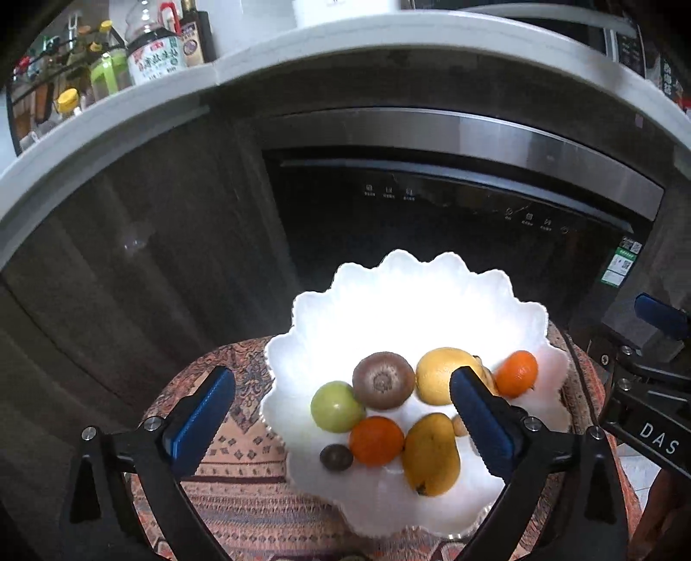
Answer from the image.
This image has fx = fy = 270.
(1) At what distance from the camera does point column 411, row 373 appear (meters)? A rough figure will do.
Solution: approximately 0.21m
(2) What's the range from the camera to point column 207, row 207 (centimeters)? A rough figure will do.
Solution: approximately 35cm
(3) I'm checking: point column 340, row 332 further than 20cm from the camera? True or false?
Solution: true
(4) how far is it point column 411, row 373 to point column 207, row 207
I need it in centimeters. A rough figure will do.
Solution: approximately 36cm
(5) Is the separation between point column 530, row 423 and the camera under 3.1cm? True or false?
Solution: false
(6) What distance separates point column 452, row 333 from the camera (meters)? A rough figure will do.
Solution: approximately 0.27m
